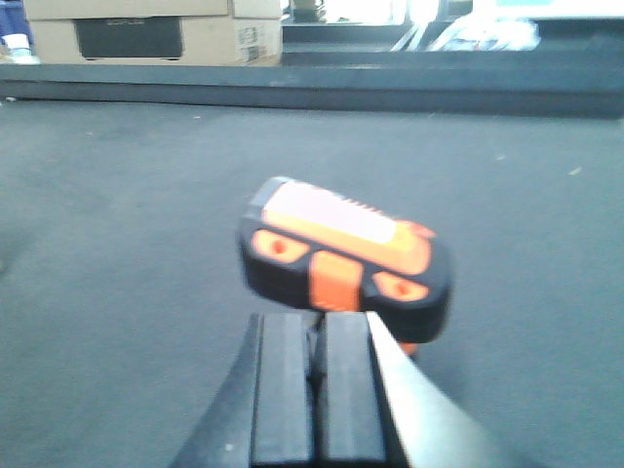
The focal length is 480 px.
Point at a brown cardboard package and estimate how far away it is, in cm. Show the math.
Location: (76, 31)
Edge pixels: (33, 32), (280, 32)
Size in pixels = 280 - 33 = 247 px
Real size ~ 52.0 cm
Distance from the camera = focal length * real size / size in pixels = 480 * 52.0 / 247 = 101.1 cm
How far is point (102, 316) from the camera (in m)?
0.45
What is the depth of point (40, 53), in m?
1.05
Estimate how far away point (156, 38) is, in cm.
95.1
